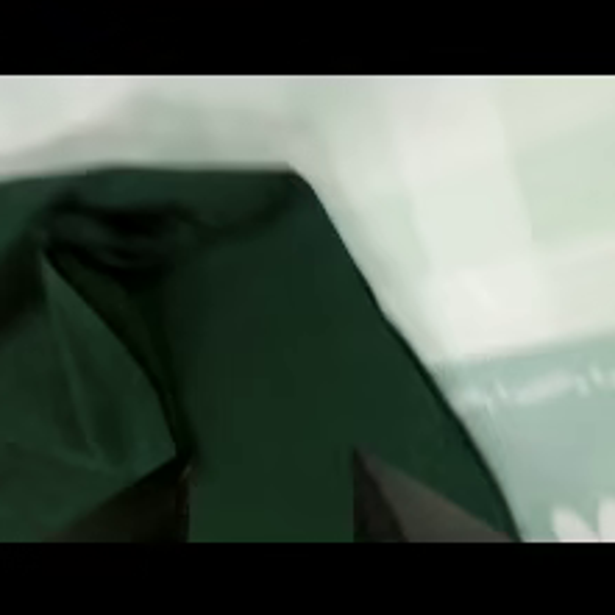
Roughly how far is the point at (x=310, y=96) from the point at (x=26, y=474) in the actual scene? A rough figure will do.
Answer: Estimated: 29 cm.
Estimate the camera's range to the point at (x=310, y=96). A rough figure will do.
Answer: Looks like 29 cm.
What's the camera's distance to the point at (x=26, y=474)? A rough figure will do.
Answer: Around 39 cm.
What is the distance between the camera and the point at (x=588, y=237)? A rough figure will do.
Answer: 25 cm, roughly.
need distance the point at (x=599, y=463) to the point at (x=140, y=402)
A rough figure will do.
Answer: I'd say 23 cm.
